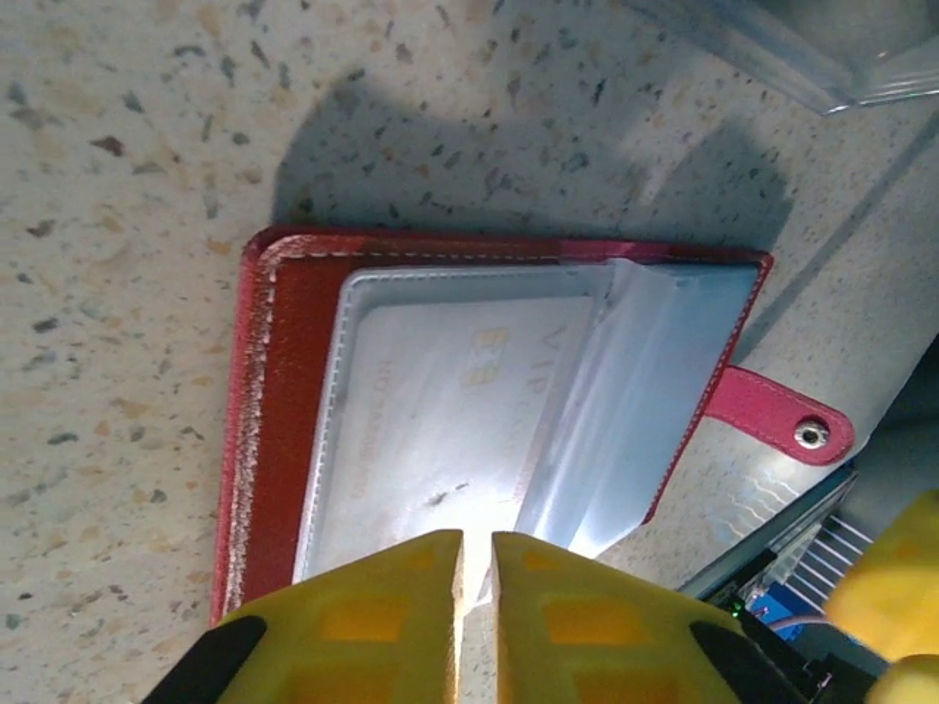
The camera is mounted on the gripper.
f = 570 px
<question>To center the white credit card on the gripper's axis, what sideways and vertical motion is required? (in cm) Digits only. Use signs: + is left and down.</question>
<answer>(0.6, -1.8)</answer>
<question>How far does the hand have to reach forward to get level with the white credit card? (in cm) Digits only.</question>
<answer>1.9</answer>
